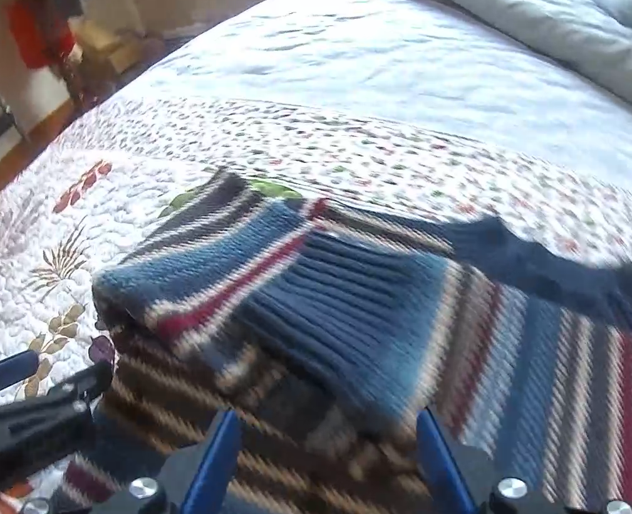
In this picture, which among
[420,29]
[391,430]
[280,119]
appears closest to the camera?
[391,430]

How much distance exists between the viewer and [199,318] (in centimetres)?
21.6

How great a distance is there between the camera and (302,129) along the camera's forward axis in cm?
45.4

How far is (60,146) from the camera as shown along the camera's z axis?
55.6cm

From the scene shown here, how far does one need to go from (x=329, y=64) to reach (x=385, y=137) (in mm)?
259

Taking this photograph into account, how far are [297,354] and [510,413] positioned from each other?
4.80 inches

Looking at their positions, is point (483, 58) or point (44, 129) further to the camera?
point (44, 129)

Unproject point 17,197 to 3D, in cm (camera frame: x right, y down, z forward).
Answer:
(-47.7, -11.8, 47.7)

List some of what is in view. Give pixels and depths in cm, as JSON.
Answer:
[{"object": "striped knit sweater", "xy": [546, 386], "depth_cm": 18.6}]

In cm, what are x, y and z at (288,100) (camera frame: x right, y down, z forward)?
(-4.0, -22.4, 51.6)

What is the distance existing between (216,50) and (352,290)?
71.1 centimetres

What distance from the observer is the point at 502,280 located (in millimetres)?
258

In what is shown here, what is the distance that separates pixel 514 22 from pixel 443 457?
0.842 metres

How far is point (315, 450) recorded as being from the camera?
0.633 feet

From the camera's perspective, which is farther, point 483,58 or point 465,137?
point 483,58

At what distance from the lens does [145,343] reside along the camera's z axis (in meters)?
0.238

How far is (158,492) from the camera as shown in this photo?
2.75 inches

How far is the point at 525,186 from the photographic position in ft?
1.122
